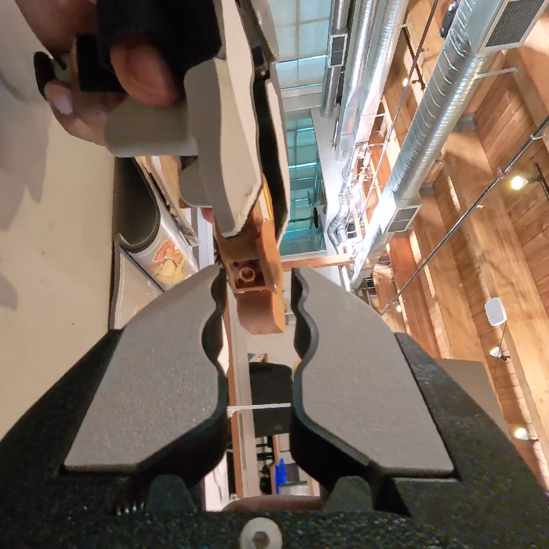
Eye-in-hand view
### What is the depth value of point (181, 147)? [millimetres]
131 millimetres

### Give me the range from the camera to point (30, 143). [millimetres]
199 millimetres

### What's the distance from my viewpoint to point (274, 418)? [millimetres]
2746 millimetres

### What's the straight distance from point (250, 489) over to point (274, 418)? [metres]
0.941 metres

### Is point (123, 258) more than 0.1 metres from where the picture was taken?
yes

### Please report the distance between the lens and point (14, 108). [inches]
7.5 inches

